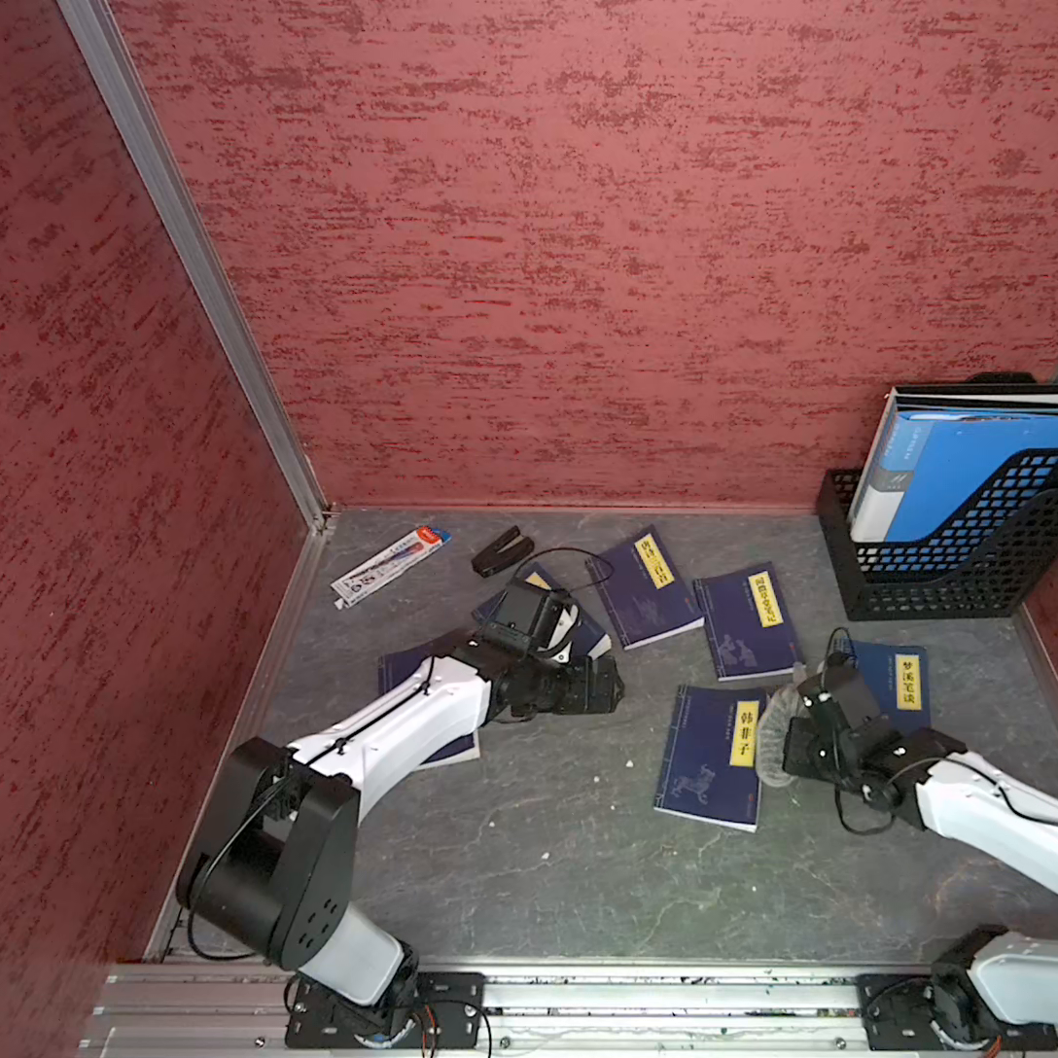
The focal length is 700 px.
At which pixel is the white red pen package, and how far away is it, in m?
(416, 544), 1.167 m
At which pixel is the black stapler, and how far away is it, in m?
(515, 545), 1.159 m
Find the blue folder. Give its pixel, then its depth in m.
(920, 468), 0.958 m
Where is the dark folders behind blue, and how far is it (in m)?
(910, 396), 0.954 m
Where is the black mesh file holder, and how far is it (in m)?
(950, 556), 1.099 m
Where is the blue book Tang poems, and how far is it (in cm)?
(649, 602), 109.9 cm
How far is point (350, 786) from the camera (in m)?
0.469
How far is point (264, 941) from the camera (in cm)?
44.1
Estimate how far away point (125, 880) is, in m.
0.803
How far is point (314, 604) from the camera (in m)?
1.120
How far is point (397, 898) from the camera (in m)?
0.834
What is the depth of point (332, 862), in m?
0.453
